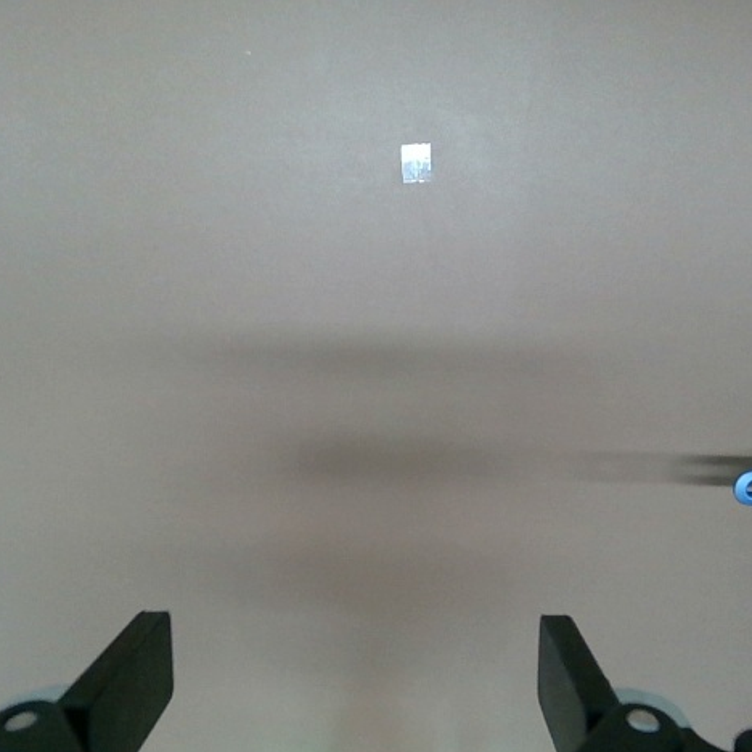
| small white tag (x, y) | (418, 161) |
